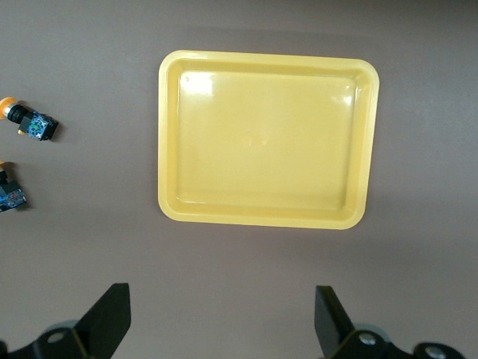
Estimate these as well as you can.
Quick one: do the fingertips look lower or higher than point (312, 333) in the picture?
higher
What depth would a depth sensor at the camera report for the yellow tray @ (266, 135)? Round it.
52 centimetres
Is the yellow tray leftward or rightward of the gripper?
right
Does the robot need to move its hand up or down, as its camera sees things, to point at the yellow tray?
up
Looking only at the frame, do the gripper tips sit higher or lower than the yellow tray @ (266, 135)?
lower
